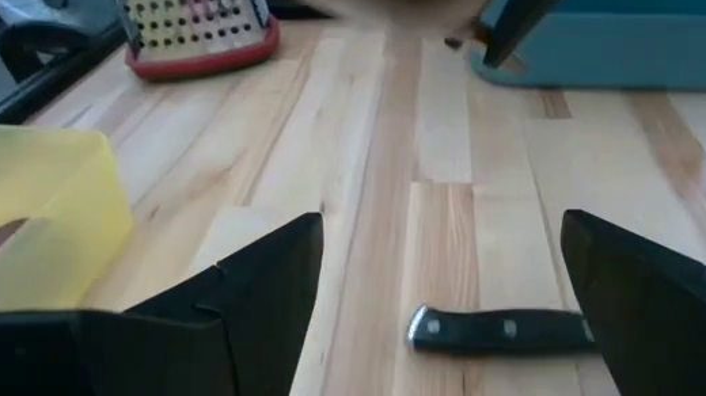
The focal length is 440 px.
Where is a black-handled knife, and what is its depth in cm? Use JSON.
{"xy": [509, 332], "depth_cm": 21.5}
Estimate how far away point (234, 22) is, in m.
0.435
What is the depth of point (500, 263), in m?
0.262
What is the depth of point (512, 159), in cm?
33.5
